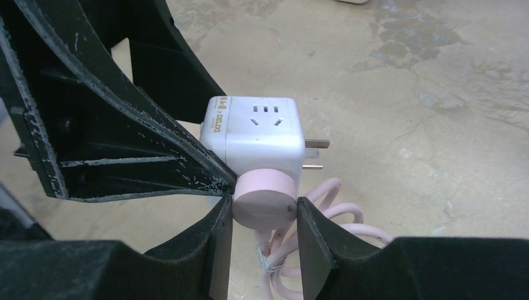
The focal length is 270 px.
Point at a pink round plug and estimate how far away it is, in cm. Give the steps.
Position in the image: (265, 197)
Opposite edges: (233, 199), (296, 199)
Apparent size = 296 - 233 = 63 px
True size ~ 3.1 cm
Distance from the camera = focal length * true size / apparent size = 270 * 3.1 / 63 = 13.3 cm
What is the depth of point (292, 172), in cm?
14.6
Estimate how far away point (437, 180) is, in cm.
24.8
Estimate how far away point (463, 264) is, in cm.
3.2
